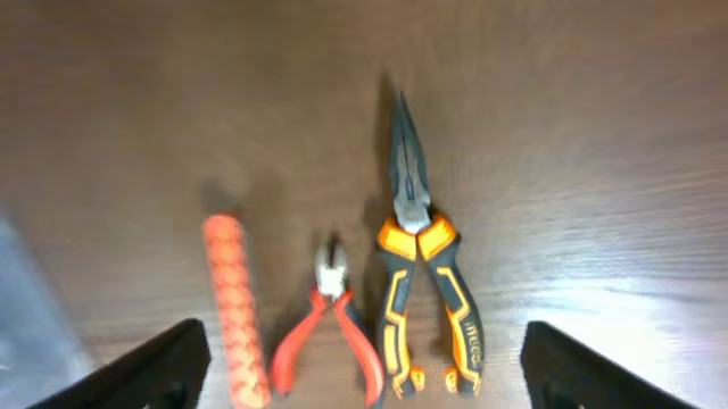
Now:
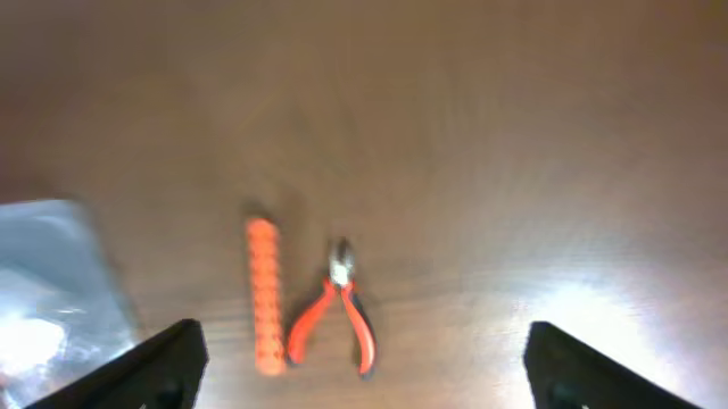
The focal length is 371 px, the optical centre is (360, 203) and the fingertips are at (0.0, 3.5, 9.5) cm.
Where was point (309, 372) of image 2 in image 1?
[301, 401]
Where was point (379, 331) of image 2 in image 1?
[388, 353]
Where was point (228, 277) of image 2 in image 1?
[189, 290]
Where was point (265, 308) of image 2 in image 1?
[236, 331]
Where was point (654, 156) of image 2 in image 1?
out of view
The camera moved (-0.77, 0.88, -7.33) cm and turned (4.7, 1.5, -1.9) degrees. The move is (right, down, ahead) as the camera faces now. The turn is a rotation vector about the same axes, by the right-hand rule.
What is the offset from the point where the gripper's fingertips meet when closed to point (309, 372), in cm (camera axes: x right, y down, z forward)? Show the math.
Match in image 1: (301, 401)
Lens distortion: small
With the camera's turn undone = (301, 401) rotated by (-4.7, -1.5, 1.9) degrees = (280, 441)
Shift in y = 441 - 372 = 69 px
Pixels from centre = 441 - 203 = 238 px
Depth = (focal length × move down - pixels from centre × move ahead) / shift = (371 × 0.88 - 238 × (-7.33)) / 69 = (326.48 - (-1744.54)) / 69 = 2071.02 / 69 = 30.0 cm
Right of the camera = (x - centre x) × depth / focal length = (309 - 360) × 30.0 / 371 = -4.1 cm
Down from the camera = (y - centre y) × depth / focal length = (372 - 203) × 30.0 / 371 = 13.7 cm
Offset = (right, down, depth) - fingertips = (-4.1, 13.7, 30.0) - (0.0, 3.5, 9.5) = (-4.1, 10.2, 20.5) cm
Would closing now pinch that exact spot? no
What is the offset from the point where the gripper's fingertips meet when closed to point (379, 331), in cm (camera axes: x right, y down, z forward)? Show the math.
Match in image 1: (388, 353)
Lens distortion: small
With the camera's turn undone = (388, 353) rotated by (-4.7, -1.5, 1.9) degrees = (373, 390)
Shift in y = 390 - 331 = 59 px
Pixels from centre = 390 - 203 = 187 px
Depth = (focal length × move down - pixels from centre × move ahead) / shift = (371 × 0.88 - 187 × (-7.33)) / 59 = (326.48 - (-1370.71)) / 59 = 1697.19 / 59 = 28.8 cm
Right of the camera = (x - centre x) × depth / focal length = (379 - 360) × 28.8 / 371 = 1.5 cm
Down from the camera = (y - centre y) × depth / focal length = (331 - 203) × 28.8 / 371 = 9.9 cm
Offset = (right, down, depth) - fingertips = (1.5, 9.9, 28.8) - (0.0, 3.5, 9.5) = (1.5, 6.4, 19.3) cm
Would closing now pinch that exact spot? no
